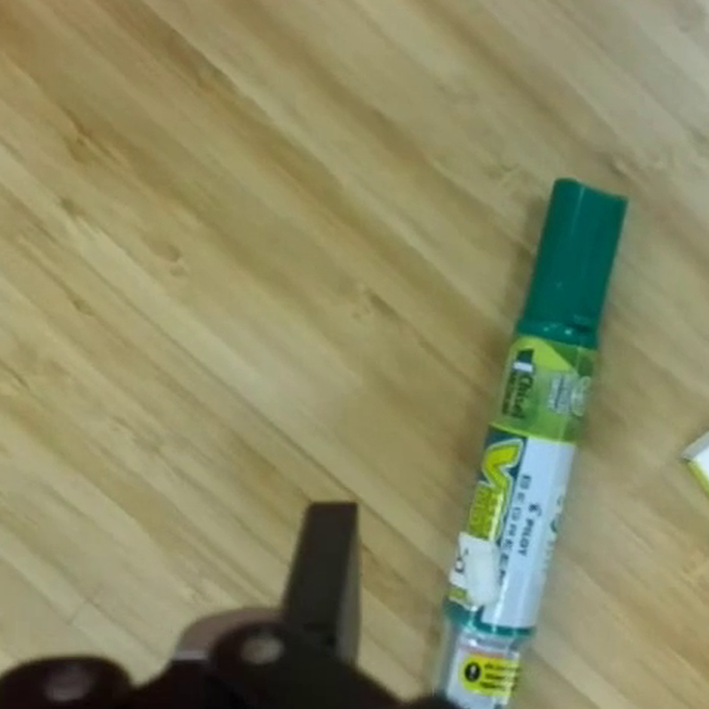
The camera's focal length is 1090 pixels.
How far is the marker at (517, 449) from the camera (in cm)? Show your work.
True size ≈ 2.0 cm
Edge pixels: (485, 441), (570, 463)
Size in pixels = √((570 − 485)² + (463 − 441)²) = 88 px
Depth = focal length × true size / size in pixels = 1090 × 2.0 / 88 = 24.8 cm
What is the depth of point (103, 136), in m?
0.250
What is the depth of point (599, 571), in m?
0.266
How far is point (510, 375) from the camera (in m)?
0.244
